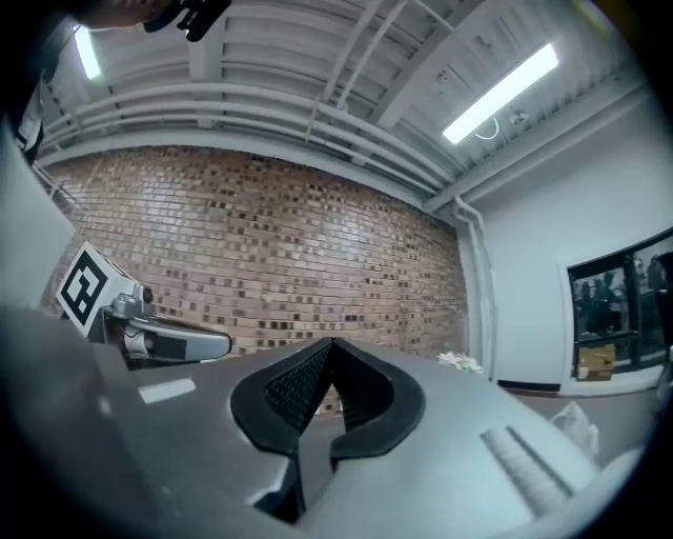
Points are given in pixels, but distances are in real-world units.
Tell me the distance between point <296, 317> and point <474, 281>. Around 2383 millimetres, point to point.
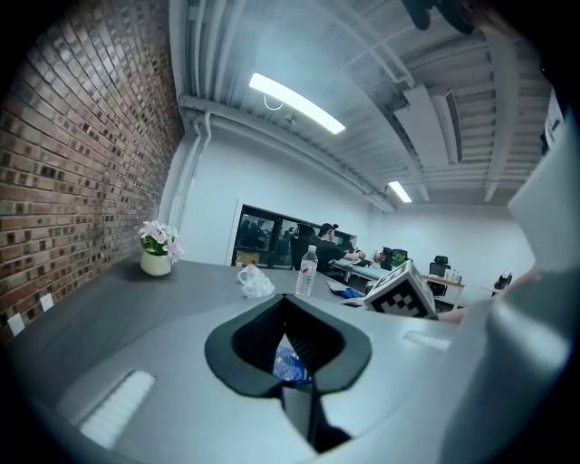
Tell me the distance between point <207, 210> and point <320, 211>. Around 2318 millimetres, point to point.
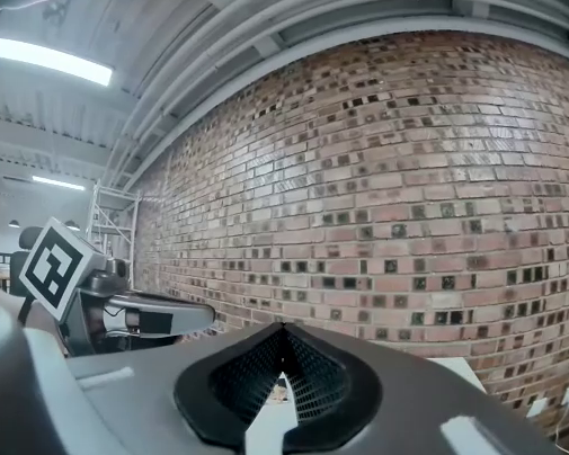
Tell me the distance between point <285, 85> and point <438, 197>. Around 1042 millimetres, point to point.
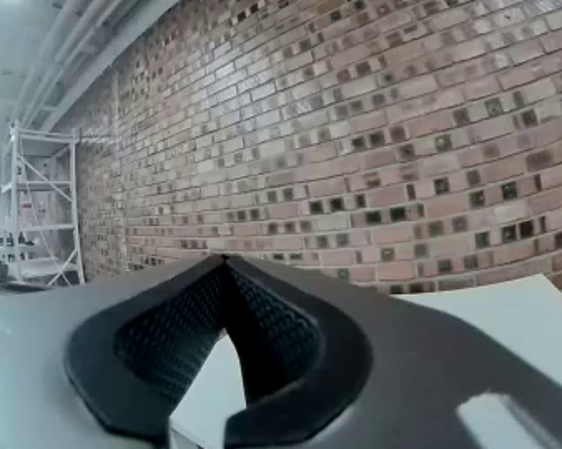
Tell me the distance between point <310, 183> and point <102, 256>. Around 1876 millimetres, point to point.
